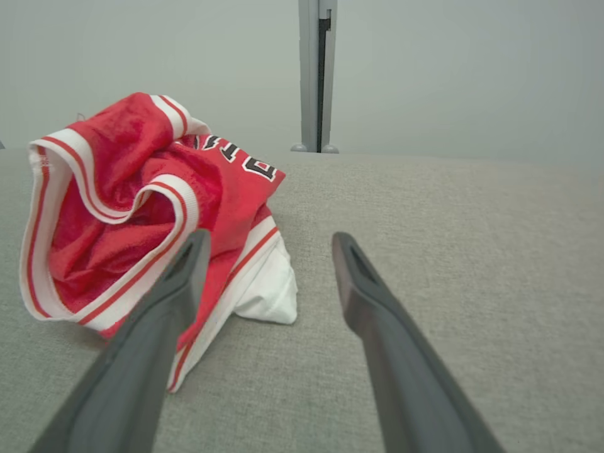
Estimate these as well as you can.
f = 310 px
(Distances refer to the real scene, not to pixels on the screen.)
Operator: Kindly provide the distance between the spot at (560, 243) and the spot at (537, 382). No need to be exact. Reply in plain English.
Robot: Straight-line distance, the spot at (560, 243) to the spot at (537, 382): 6 inches.
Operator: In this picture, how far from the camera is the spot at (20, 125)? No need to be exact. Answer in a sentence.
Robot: From the lens, the spot at (20, 125) is about 32 inches away.
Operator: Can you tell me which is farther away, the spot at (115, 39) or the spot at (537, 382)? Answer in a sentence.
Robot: Depth comparison of the spot at (115, 39) and the spot at (537, 382): the farther is the spot at (115, 39).
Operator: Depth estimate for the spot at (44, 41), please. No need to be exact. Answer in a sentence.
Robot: The photo places the spot at (44, 41) at a depth of 25 inches.
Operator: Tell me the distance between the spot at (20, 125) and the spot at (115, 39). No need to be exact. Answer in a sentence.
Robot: The segment joining the spot at (20, 125) and the spot at (115, 39) has a length of 19 inches.
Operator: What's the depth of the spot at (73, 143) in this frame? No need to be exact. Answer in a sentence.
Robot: From the lens, the spot at (73, 143) is about 6 inches away.
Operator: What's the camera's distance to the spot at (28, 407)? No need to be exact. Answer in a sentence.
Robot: Seen from the camera, the spot at (28, 407) lies at a depth of 6 inches.
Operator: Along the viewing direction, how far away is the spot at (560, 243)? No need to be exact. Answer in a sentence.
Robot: Along the camera's viewing axis, the spot at (560, 243) is 10 inches out.
